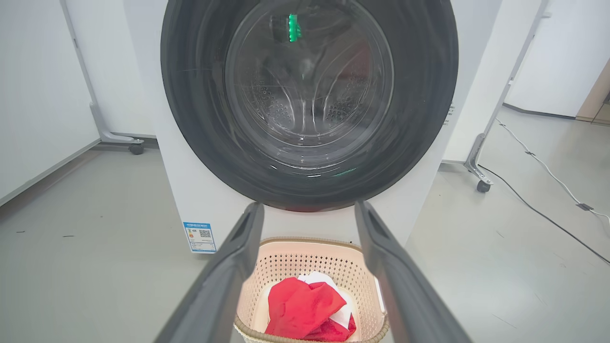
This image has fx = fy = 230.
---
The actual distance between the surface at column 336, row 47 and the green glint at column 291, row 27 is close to 3.2 in.
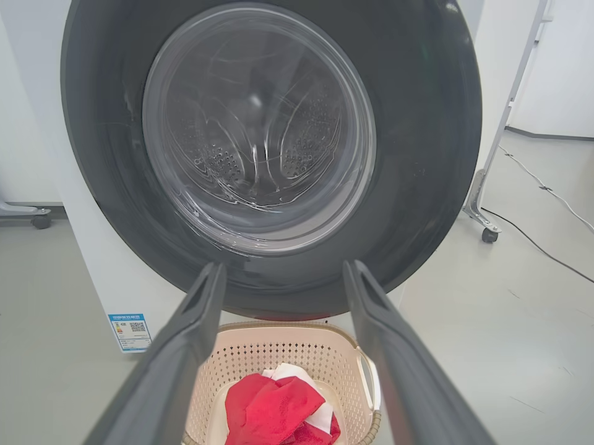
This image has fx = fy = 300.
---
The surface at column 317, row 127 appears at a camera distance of 17.2 in.
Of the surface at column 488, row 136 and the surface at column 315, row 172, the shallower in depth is the surface at column 315, row 172.
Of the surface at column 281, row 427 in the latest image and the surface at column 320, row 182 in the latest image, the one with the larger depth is the surface at column 320, row 182 in the latest image.
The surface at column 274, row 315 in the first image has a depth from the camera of 15.1 in.
